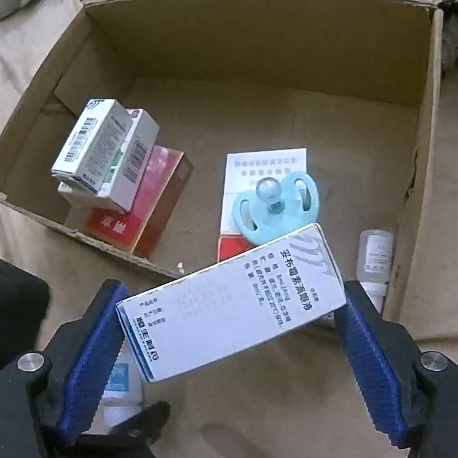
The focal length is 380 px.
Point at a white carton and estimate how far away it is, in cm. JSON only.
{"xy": [193, 321], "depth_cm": 10.4}
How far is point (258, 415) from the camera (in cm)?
19.6
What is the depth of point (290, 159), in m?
0.232
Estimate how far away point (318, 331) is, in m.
0.204
